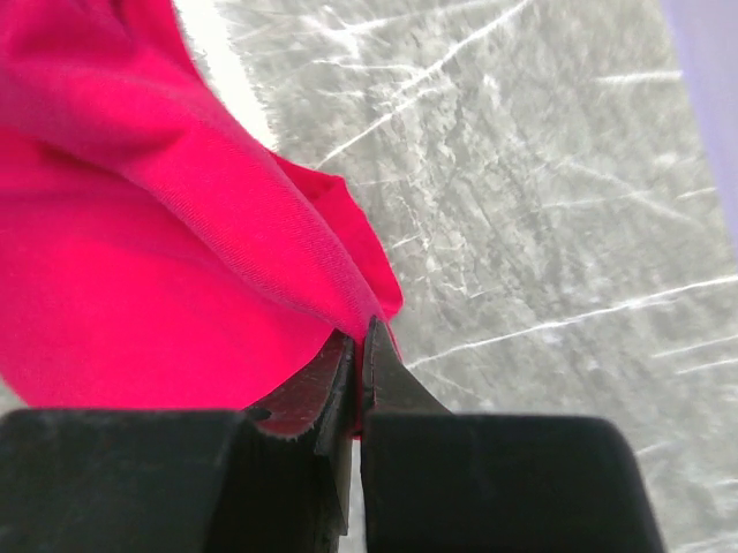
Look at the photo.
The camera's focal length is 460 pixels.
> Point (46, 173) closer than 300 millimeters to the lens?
yes
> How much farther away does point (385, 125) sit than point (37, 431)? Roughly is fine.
225 millimeters
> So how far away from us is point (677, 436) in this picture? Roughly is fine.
329 millimeters
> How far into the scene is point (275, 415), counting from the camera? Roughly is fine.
74 millimeters
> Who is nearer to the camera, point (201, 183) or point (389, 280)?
point (201, 183)
